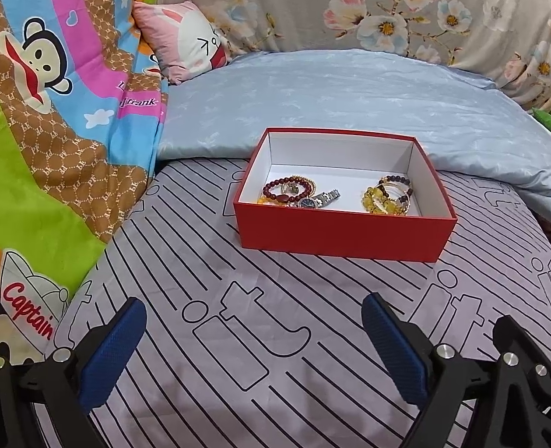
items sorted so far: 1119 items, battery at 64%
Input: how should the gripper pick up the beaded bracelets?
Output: gently, without tugging on the beads
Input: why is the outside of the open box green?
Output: it's not green, it's red
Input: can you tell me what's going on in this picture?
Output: a gripper is reaching over a bed with a striped sheet, where an open box holds some bracelets and a watch, with a cushion and colorful fabric nearby.
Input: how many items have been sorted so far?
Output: 1119 items have been sorted so far.
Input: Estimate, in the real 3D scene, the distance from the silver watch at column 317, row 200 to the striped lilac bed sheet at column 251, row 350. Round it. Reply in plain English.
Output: The silver watch at column 317, row 200 and the striped lilac bed sheet at column 251, row 350 are 8 inches apart.
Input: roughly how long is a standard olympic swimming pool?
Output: 50 meters
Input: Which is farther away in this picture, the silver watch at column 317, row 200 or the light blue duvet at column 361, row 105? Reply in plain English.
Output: Of the silver watch at column 317, row 200 and the light blue duvet at column 361, row 105, the more distant from the viewpoint is the light blue duvet.
